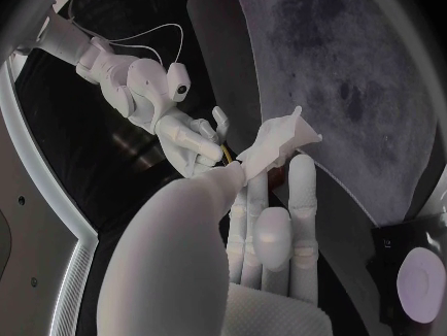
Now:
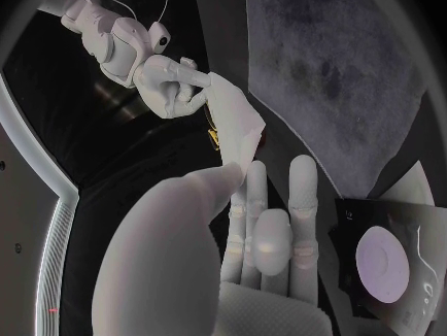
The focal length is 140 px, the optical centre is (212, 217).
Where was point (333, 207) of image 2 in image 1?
[368, 238]
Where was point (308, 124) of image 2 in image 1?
[333, 153]
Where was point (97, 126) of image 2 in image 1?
[115, 174]
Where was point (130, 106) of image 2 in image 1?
[147, 155]
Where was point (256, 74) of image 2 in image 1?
[271, 111]
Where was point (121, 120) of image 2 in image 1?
[138, 168]
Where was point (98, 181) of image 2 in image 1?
[117, 227]
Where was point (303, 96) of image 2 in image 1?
[324, 124]
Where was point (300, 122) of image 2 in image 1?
[323, 153]
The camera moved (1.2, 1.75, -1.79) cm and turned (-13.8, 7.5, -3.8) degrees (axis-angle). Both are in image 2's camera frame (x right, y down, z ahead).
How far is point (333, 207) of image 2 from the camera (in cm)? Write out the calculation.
In image 1: (368, 238)
Lens distortion: too large to triangulate
Depth ≈ 17.3 cm
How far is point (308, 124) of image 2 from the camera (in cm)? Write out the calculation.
In image 1: (333, 153)
Lens distortion: too large to triangulate
Depth ≈ 17.1 cm
